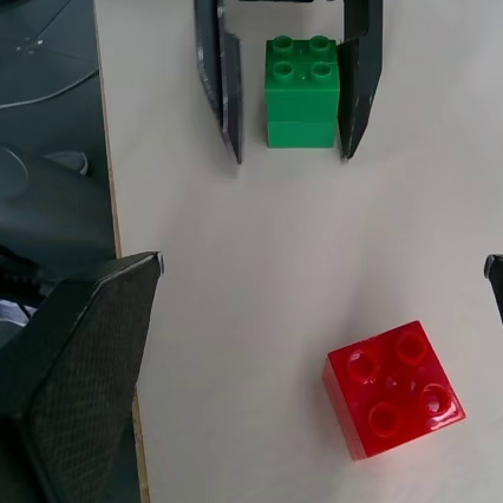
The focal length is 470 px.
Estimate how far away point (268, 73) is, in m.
0.19
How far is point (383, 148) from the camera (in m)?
0.21
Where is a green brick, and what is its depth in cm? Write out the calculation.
Position in the image: (302, 91)
Edges: (302, 39), (302, 147)
Size in the image = 147 - 39 = 108 px
Physical size ~ 4.5 cm
Distance = focal length * physical size / size in the image = 470 * 4.5 / 108 = 19.6 cm
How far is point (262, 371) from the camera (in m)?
0.17
